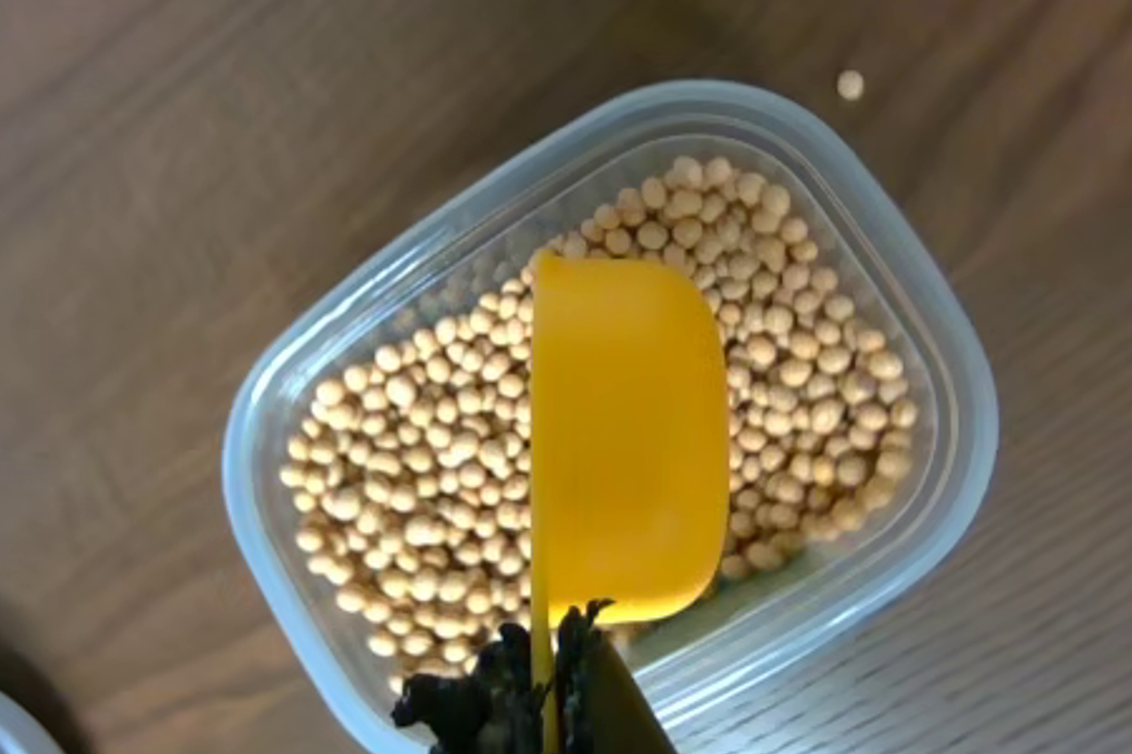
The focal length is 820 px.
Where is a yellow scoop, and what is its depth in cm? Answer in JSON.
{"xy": [630, 408], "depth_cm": 11.5}
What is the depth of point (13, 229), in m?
0.297
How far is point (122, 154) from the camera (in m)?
0.285
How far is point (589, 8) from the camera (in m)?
0.242
